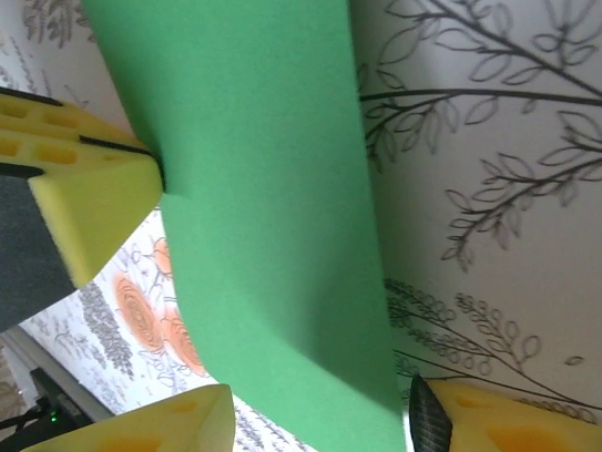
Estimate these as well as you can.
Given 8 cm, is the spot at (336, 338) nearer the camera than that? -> no
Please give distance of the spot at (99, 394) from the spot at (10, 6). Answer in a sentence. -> The distance from the spot at (99, 394) to the spot at (10, 6) is 26 cm.
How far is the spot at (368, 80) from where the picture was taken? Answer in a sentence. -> Measured from the camera, the spot at (368, 80) is 8 cm away.
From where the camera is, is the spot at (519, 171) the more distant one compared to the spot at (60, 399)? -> no
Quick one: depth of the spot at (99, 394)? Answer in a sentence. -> Seen from the camera, the spot at (99, 394) lies at a depth of 32 cm.
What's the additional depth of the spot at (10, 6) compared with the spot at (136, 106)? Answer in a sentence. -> The distance from the camera to the spot at (10, 6) exceeds that to the spot at (136, 106) by 5 cm.
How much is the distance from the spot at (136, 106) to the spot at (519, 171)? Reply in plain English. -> Straight-line distance, the spot at (136, 106) to the spot at (519, 171): 11 cm.
